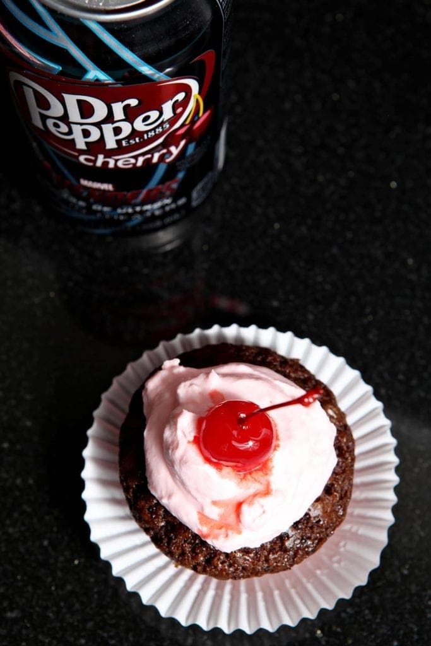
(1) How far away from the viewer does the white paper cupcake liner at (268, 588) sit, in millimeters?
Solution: 370mm
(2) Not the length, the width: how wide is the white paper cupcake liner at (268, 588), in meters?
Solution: 0.089m
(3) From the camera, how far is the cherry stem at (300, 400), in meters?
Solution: 0.323m
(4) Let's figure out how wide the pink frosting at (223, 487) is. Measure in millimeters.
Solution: 54mm
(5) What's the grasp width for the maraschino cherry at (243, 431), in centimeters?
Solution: 1.9cm
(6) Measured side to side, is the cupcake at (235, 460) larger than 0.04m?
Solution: Yes
